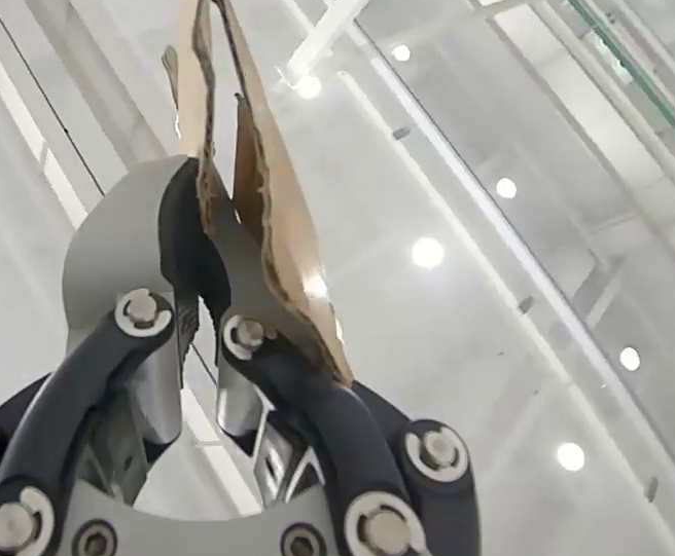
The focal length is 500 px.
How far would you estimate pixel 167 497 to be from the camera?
6.18m

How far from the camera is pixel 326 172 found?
6.98 m

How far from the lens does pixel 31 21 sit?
584.7cm

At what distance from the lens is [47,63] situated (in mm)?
5911

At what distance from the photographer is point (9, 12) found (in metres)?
5.63

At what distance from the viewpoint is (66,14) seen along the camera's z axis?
5.70 meters
